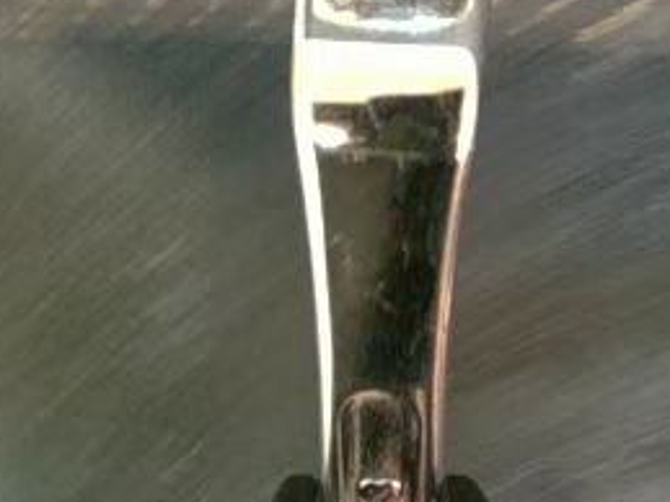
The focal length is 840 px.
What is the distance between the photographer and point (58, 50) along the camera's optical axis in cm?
36.6

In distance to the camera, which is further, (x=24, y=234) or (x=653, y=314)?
(x=24, y=234)

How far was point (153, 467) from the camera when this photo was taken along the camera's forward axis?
0.989ft

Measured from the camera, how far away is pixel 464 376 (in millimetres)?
288

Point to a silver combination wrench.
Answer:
[389, 143]

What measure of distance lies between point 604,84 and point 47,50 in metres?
0.23

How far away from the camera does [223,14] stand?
0.35m

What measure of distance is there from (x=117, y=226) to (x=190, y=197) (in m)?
0.03

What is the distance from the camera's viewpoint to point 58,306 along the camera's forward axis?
328 mm

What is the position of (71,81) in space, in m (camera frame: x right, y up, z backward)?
(-0.113, 0.073, -0.359)

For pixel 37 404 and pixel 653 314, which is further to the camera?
pixel 37 404

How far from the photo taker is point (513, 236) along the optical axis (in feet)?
0.98

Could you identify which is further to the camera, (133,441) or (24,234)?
(24,234)

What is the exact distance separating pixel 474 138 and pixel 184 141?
0.380 ft

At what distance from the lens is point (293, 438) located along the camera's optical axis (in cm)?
29.4

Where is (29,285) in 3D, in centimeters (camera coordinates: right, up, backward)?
(-12.0, -1.3, -33.4)

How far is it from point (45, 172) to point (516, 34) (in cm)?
19.8

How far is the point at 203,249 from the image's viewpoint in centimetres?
32.3
